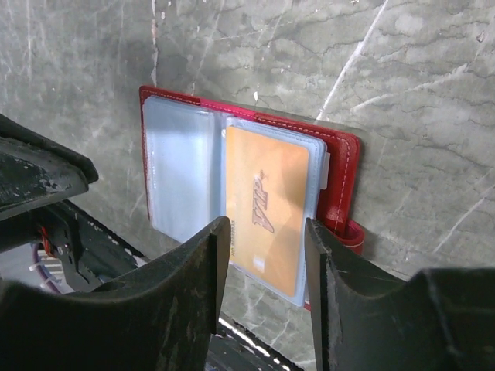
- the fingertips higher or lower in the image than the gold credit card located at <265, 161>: lower
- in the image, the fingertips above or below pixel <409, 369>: above
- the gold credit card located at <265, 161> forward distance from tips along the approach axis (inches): 1.4
